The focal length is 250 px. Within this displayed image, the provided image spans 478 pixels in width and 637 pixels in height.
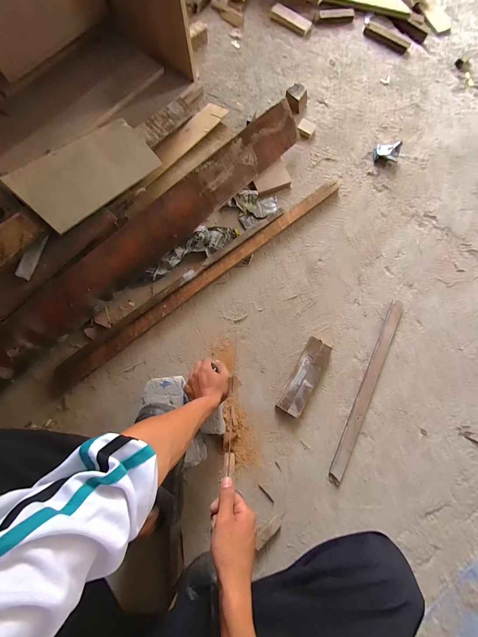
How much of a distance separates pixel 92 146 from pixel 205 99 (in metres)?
0.490

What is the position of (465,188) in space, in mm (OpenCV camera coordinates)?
(716, -411, 805)

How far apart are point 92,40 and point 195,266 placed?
2.860ft

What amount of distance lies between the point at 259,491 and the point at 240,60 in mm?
1415

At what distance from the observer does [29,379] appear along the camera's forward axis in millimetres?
667

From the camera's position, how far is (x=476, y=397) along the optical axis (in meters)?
0.669

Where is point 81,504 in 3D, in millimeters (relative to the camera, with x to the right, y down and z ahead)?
(-135, 160, 219)

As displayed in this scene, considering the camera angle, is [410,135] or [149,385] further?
[410,135]

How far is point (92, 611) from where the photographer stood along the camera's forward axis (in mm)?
312

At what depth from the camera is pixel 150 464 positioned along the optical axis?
26.5cm

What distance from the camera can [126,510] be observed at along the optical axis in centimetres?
23.5

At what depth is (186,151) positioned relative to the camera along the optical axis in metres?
0.804

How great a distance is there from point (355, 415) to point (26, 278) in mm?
867

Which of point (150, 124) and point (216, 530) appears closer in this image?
point (216, 530)

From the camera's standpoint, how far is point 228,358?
690mm

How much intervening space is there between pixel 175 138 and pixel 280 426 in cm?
91.8

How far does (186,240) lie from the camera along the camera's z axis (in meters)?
0.748

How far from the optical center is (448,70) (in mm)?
949

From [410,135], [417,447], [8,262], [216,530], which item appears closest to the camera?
[216,530]

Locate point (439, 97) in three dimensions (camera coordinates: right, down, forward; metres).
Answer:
(0.706, -0.778, 0.898)

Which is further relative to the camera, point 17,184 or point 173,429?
point 17,184

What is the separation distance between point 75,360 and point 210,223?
533mm

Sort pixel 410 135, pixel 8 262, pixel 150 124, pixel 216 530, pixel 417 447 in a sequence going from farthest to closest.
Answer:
pixel 410 135
pixel 150 124
pixel 417 447
pixel 8 262
pixel 216 530
